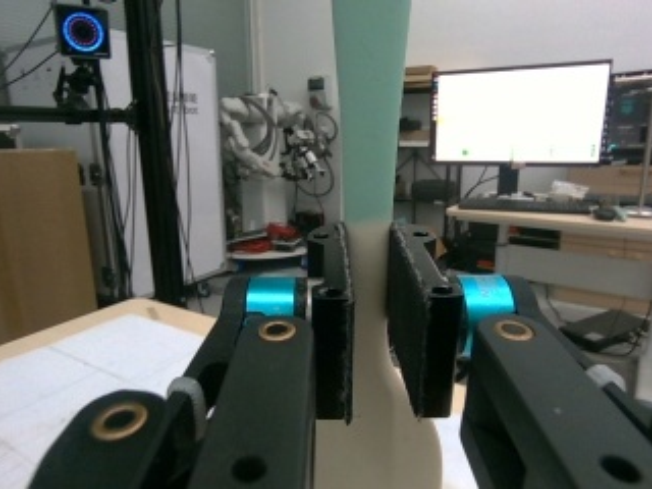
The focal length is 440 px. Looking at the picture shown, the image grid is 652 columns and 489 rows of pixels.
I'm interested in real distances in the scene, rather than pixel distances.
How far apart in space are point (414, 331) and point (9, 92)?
9.909 ft

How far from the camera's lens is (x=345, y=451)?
0.371 ft

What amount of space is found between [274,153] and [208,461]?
3.15 m

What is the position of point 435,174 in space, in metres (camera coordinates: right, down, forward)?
(0.801, -0.518, 3.268)

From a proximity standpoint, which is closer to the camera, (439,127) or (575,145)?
(575,145)

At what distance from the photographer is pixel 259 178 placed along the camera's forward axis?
3072 millimetres

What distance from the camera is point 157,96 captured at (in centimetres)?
138.1

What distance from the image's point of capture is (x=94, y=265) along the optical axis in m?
2.17

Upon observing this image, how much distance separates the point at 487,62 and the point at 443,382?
10.231ft

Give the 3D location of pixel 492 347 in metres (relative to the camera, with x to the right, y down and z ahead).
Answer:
(0.024, 0.015, 0.065)

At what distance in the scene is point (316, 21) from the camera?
3.38 metres

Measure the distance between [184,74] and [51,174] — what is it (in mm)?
878

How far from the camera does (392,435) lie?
0.369ft

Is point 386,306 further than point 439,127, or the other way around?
point 439,127

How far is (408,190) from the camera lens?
3.26 m

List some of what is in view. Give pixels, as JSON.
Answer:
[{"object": "spatula", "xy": [369, 123]}]

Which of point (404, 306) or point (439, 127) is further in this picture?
point (439, 127)

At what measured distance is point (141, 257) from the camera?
2023 millimetres
